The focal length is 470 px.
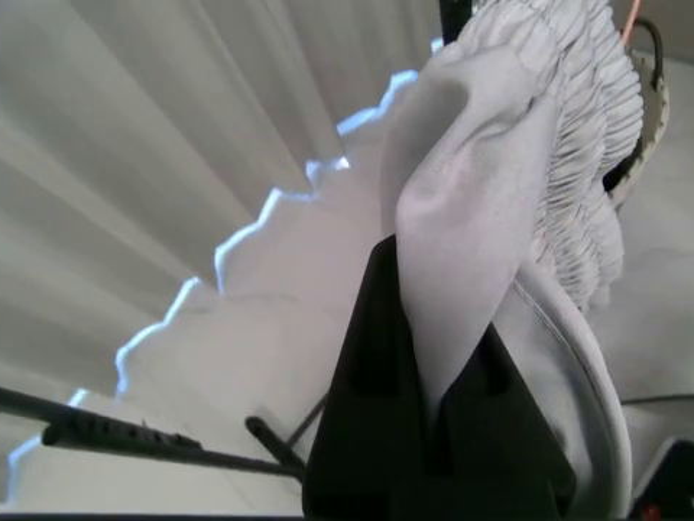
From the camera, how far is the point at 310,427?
1168 millimetres

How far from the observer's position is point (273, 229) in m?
1.51

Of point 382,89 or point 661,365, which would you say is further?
point 382,89

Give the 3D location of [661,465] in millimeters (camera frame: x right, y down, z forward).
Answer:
(519, 338, 738)

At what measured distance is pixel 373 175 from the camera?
4.918 ft

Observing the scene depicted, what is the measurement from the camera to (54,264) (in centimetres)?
113.2

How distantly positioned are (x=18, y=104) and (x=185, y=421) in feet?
2.77

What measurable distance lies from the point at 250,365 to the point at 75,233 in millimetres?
546

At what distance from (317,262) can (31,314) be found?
738mm

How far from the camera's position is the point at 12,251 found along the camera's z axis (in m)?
1.05

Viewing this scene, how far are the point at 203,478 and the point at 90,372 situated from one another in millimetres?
441

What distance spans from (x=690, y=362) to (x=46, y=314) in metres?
1.55

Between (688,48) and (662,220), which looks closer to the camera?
(662,220)

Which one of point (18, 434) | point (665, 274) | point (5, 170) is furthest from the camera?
point (18, 434)

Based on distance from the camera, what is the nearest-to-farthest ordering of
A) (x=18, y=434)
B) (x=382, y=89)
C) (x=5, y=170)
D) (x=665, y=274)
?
(x=5, y=170), (x=665, y=274), (x=18, y=434), (x=382, y=89)

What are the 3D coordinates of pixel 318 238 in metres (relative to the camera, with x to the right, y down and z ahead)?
(-0.082, -0.069, 1.451)

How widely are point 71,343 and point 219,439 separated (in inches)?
18.66

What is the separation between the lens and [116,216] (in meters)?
1.14

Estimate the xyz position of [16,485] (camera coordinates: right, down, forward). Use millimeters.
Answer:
(-915, 625, 1329)

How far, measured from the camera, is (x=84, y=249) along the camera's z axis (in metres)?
1.17

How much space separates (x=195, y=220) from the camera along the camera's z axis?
136.5 cm

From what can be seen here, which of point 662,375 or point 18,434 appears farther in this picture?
point 18,434

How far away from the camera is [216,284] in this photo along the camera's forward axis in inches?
57.13
